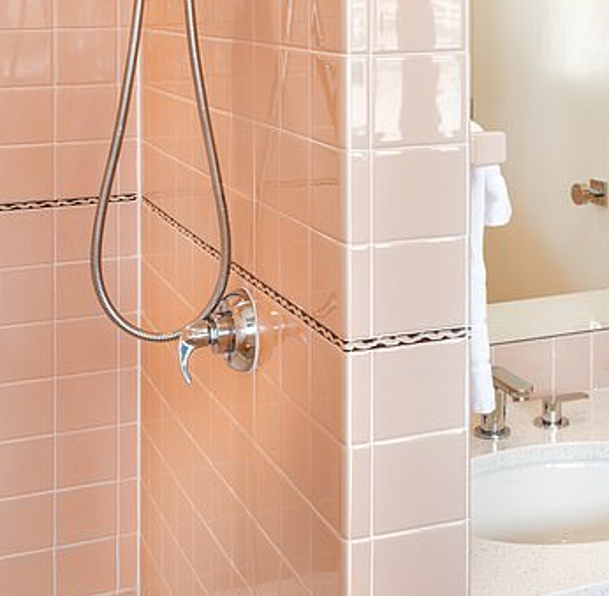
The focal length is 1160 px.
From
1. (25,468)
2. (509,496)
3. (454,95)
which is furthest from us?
(25,468)

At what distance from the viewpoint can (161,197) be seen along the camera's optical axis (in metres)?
2.09

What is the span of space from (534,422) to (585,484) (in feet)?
0.46

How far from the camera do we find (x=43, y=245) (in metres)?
2.19

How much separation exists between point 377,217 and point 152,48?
93 centimetres

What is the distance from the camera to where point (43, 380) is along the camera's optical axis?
225 cm

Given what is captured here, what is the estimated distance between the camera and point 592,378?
2.07 m

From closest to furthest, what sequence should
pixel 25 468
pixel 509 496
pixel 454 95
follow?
pixel 454 95 → pixel 509 496 → pixel 25 468

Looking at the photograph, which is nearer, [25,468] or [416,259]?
[416,259]

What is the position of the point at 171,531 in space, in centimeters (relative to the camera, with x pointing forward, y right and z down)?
(214, -24, 43)

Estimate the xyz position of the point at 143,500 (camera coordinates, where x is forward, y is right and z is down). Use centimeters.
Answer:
(235, -33, 41)

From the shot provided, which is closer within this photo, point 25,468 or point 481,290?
point 481,290

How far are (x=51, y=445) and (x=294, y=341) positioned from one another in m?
0.99

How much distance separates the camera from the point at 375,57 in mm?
1250

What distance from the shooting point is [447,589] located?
4.59 feet

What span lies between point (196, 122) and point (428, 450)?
0.70 metres

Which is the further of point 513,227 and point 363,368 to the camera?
point 513,227

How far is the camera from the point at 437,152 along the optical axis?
4.28 ft

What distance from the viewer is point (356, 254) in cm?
128

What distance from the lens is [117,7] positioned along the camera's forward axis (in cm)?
217

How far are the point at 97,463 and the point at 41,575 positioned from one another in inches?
9.7

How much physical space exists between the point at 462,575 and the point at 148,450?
1.02m

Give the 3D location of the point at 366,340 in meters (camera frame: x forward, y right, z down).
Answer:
(1.31, 0.07, 0.05)
